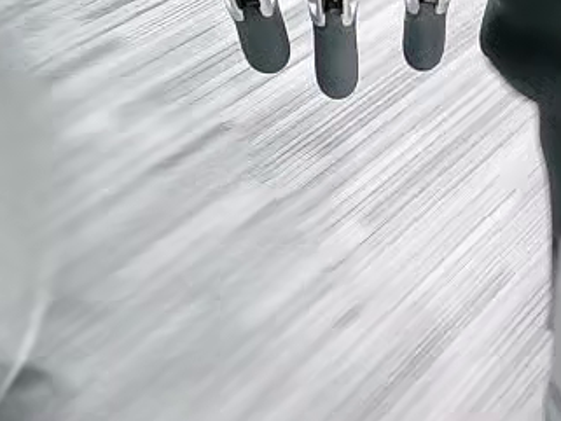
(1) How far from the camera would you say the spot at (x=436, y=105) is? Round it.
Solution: Around 74 centimeters.
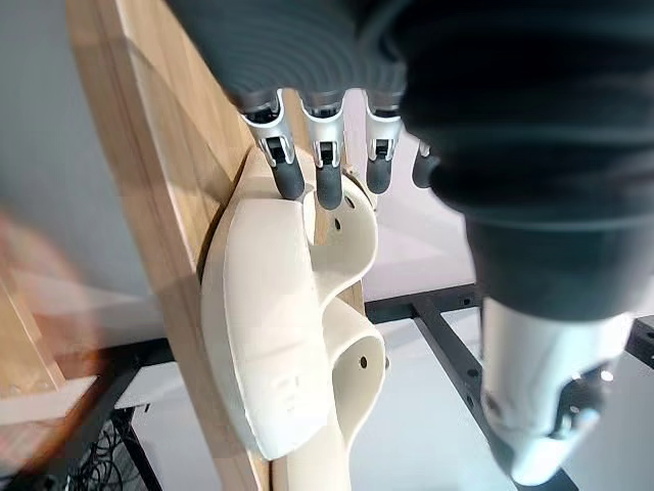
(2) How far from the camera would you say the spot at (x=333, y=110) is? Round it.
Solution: Around 10 centimeters.
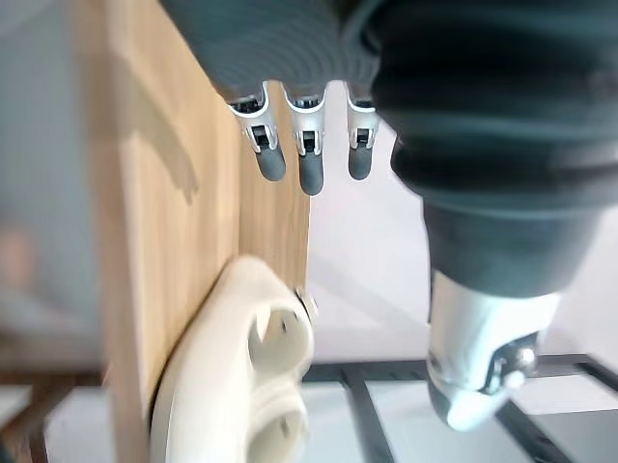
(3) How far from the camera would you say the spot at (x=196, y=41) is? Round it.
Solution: Around 6 centimeters.
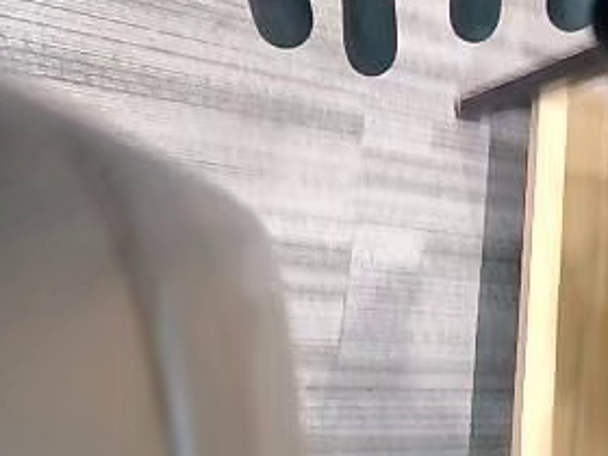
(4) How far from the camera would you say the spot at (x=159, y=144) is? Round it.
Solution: Around 54 centimeters.
